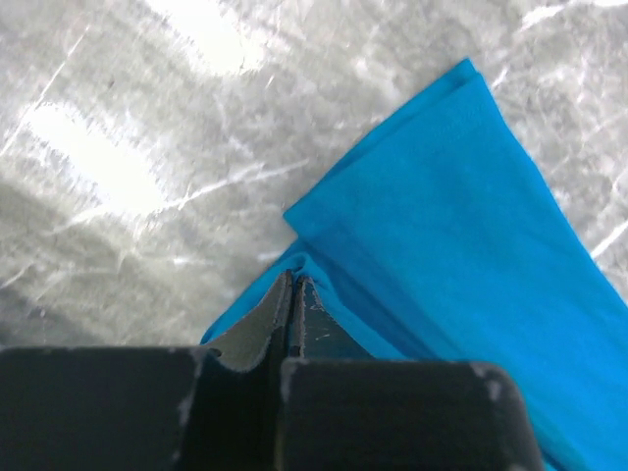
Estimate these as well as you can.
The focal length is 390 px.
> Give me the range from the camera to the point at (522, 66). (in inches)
7.6 in or so.
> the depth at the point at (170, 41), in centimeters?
16.5 cm or so.
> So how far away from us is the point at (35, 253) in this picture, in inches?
Roughly 7.3 in.
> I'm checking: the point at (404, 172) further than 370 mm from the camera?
No
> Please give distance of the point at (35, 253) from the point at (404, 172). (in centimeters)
Roughly 18.9 cm in a straight line.
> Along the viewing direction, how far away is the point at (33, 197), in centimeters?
17.8 cm, roughly.
